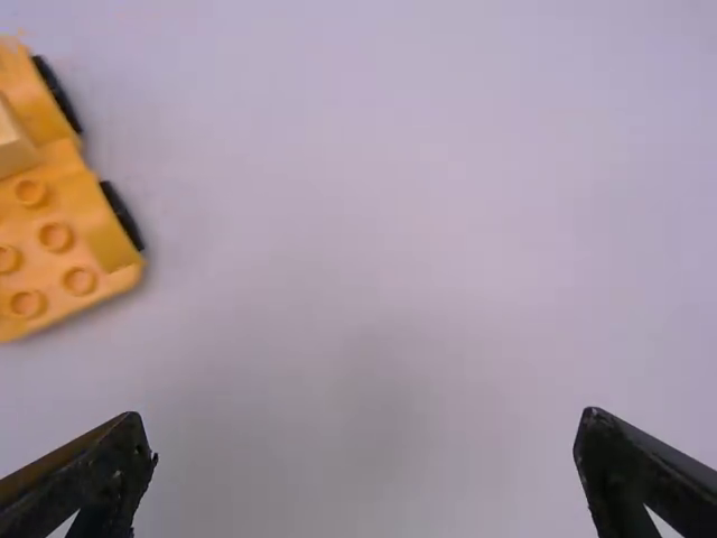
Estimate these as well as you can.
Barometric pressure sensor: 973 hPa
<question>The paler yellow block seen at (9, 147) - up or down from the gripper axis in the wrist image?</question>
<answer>up</answer>
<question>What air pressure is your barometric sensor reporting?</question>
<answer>My barometric sensor is reporting 973 hPa.</answer>
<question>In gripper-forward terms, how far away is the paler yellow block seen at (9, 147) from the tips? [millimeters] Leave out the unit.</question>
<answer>58</answer>
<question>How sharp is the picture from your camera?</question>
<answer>Somewhat soft and blurry</answer>
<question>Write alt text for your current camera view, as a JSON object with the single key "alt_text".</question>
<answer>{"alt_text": "An orange-yellow studded toy vehicle with black wheels, partly cut off at the left edge of a pale surface, with two dark gripper fingers at the bottom corners."}</answer>
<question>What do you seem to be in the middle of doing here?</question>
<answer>Possibly approaching or positioning near a toy</answer>
